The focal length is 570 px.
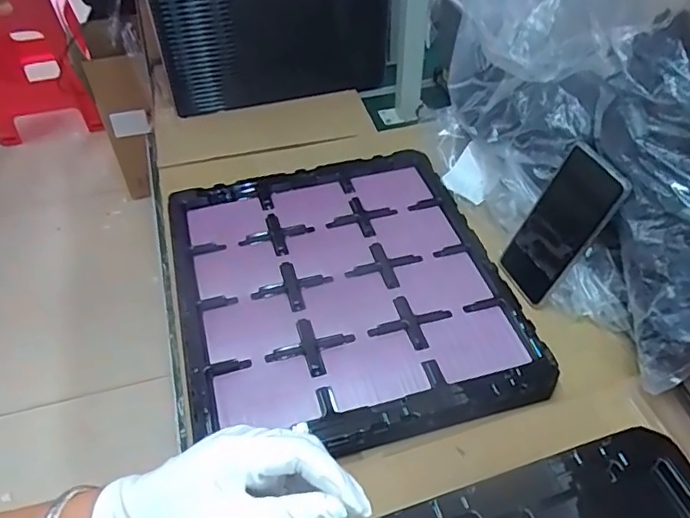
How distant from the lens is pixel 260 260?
0.632m

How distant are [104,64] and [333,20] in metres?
0.656

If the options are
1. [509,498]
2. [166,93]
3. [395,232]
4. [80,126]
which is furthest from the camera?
[80,126]

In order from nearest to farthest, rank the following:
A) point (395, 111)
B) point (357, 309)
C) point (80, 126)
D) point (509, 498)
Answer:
point (509, 498) < point (357, 309) < point (395, 111) < point (80, 126)

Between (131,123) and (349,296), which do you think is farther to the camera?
(131,123)

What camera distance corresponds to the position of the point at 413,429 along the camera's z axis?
0.505 meters

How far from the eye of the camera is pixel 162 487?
1.053ft

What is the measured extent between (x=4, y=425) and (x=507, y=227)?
1.303m

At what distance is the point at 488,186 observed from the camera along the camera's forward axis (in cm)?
71.2

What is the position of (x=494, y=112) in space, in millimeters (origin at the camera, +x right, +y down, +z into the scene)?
(183, -178, 690)

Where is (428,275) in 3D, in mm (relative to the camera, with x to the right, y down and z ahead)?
(92, 18, 620)

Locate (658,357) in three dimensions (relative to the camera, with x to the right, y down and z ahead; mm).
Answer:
(273, 86, 491)

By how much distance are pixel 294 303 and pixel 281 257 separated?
2.61 inches

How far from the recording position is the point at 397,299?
0.595 m

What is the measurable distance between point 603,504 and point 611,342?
239mm

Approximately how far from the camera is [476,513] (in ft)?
1.198

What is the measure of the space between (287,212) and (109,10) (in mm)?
1273

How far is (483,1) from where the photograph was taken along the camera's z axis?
767 mm

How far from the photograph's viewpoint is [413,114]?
88.6 cm

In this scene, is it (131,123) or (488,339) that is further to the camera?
(131,123)

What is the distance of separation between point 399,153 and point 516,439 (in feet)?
1.349

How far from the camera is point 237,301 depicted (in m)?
0.593

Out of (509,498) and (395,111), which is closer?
(509,498)
